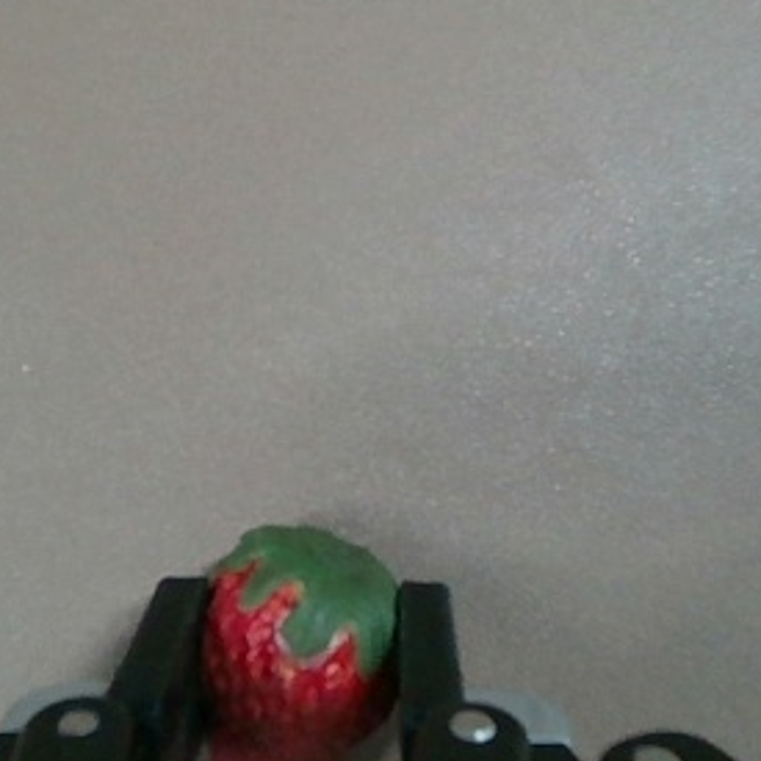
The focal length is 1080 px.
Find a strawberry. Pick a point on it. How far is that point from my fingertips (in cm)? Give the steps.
Where the fingertips would meet: pixel (301, 686), depth: about 16.4 cm
Strawberry: pixel (300, 615), depth: about 14.0 cm
Ahead = object depth - fingertip depth = 14.0 - 16.4 = -2.4 cm
Right of the fingertips: about 0.1 cm
Down from the fingertips: about -1.8 cm
Distance = sqrt(ahead^2 + right^2 + down^2) = sqrt((-2.4)^2 + 0.1^2 + (-1.8)^2) = 3.0 cm
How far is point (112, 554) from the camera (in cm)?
16.4
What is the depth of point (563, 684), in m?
0.166
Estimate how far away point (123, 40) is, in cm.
18.8
